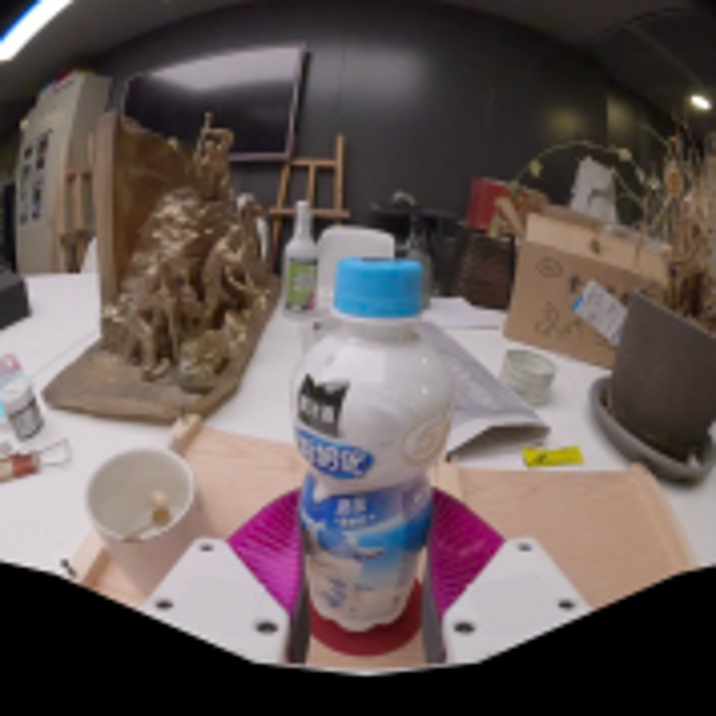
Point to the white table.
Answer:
[38, 512]

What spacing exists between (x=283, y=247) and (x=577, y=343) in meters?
2.048

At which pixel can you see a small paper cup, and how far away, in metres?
[138, 504], 0.223 metres

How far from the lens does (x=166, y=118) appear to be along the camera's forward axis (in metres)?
1.771

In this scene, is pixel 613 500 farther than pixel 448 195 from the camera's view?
No

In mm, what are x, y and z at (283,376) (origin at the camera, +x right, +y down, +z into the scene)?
(-106, 26, 491)

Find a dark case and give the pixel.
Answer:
[484,267]

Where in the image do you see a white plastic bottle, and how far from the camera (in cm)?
[372, 452], 9.6 cm

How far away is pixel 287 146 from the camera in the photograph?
191.9 centimetres

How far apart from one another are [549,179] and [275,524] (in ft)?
8.800

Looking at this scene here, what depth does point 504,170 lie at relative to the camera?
78.58 inches

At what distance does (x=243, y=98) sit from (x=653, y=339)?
249.1 centimetres

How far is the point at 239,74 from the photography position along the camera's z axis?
1.660 metres

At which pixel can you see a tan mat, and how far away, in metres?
[601, 520], 0.266 metres

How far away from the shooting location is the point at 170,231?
0.452 metres

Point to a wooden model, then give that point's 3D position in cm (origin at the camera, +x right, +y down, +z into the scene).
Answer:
(191, 291), at (-21.3, -8.4, 40.7)

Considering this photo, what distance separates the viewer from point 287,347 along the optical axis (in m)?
0.574

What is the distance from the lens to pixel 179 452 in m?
0.315

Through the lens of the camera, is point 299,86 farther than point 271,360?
Yes

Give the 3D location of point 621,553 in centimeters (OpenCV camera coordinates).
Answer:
(25.4, 19.1, 22.2)

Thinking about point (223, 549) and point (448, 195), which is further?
point (448, 195)

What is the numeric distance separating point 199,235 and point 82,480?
37.9cm

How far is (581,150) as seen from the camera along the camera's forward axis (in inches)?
73.01
